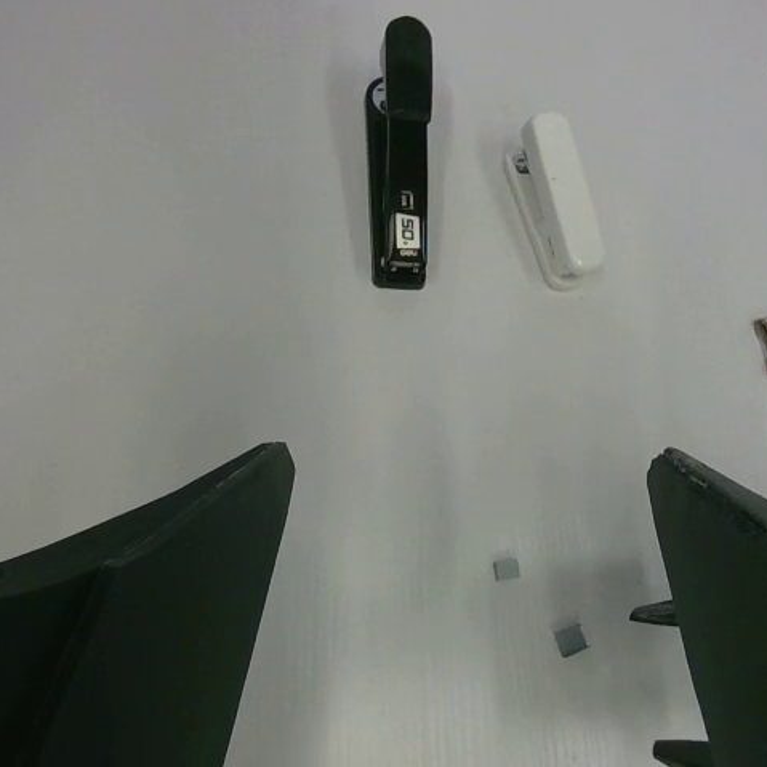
For alignment with the slim black bar-shaped stapler, what lateral step should the arm take in inches?
=> left 1.5
How far the fingers are from the white oblong block in inches?
=> 10.5
In gripper-forward terms, how far away is the slim black bar-shaped stapler from the tips in inches?
=> 9.6
